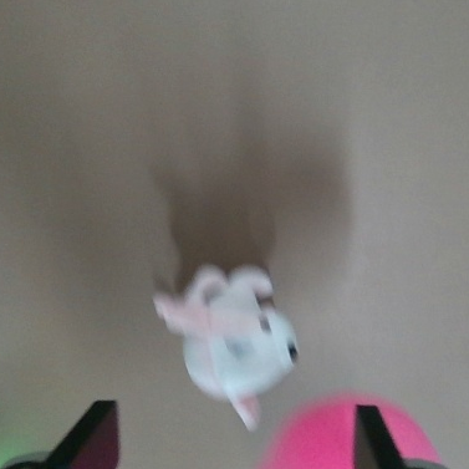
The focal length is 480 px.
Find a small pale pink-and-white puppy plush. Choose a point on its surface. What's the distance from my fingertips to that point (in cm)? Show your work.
Where the fingertips would meet: pixel (235, 441), depth ≈ 16.4 cm
Small pale pink-and-white puppy plush: pixel (239, 347), depth ≈ 53.2 cm
Ahead = object depth − fingertip depth = 53.2 − 16.4 = 36.8 cm
Right of the fingertips ≈ -1.9 cm
Down from the fingertips ≈ 3.5 cm
Total distance = √(ahead² + right² + down²) = √(36.8² + (-1.9)² + 3.5²) = 37.0 cm
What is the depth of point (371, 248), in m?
0.547
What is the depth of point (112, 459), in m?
0.165
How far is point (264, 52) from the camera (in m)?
0.461
